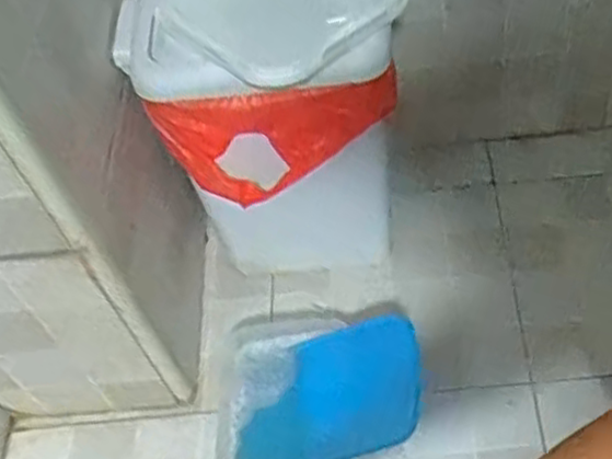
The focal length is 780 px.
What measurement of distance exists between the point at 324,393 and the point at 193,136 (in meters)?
0.297

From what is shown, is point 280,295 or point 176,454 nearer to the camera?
point 176,454

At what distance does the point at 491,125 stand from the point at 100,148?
0.823 meters

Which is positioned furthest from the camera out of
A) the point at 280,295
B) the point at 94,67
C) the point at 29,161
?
the point at 280,295

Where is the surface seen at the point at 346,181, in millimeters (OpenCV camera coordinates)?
(47, -55, 887)

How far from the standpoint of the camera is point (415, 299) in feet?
3.103

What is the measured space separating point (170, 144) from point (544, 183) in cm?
50.7

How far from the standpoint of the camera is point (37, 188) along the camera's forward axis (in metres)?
0.632

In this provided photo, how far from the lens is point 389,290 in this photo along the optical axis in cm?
97.2

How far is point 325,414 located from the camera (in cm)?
81.2

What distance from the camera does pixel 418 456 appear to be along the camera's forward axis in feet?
2.564

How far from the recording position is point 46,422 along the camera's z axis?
91.2cm

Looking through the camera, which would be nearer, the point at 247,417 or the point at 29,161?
the point at 29,161

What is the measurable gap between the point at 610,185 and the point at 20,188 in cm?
71.7

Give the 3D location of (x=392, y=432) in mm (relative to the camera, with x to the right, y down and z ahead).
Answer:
(88, 207, 782)

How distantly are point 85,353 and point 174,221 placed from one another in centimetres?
18.9

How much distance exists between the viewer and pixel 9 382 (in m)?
0.874

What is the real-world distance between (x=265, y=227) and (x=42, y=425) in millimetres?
337

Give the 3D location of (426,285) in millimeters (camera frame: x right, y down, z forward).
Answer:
(146, 68, 932)

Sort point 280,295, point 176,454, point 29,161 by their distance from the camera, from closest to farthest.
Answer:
1. point 29,161
2. point 176,454
3. point 280,295

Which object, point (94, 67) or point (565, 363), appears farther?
point (565, 363)

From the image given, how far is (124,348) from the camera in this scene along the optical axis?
808 millimetres

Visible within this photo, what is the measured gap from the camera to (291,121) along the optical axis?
0.768m
